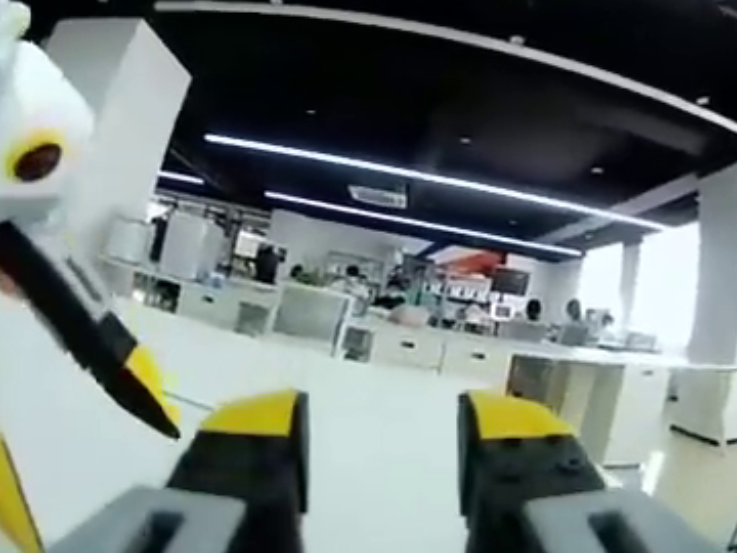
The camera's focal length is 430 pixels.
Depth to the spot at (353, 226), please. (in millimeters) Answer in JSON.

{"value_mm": 4917}

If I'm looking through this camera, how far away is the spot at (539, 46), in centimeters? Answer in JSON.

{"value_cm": 252.0}

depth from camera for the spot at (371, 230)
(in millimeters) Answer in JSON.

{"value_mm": 4925}

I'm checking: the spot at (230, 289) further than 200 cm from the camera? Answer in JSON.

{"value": true}

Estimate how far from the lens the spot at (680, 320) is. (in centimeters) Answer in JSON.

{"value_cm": 400.3}

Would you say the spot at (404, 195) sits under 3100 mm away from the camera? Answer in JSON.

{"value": false}

